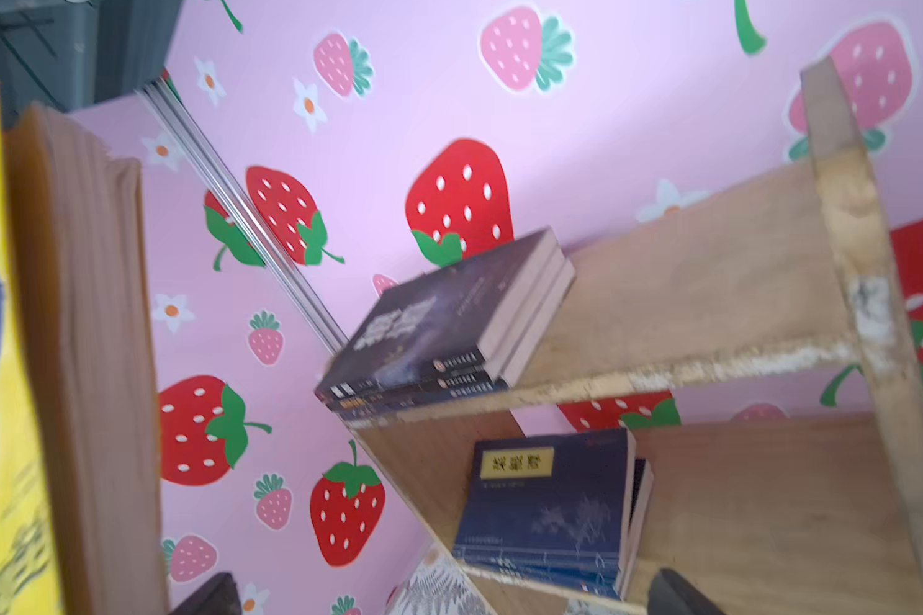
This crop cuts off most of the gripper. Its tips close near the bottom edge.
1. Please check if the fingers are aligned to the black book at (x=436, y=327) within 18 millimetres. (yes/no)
no
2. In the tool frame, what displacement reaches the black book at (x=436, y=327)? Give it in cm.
0.8 centimetres to the left, 3.2 centimetres down, 23.1 centimetres forward
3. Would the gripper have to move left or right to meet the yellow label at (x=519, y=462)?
right
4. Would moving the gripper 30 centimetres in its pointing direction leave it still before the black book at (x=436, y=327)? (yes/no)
no
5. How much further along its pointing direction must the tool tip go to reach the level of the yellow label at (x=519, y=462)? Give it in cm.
31.2 centimetres
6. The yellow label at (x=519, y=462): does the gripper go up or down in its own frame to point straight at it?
down
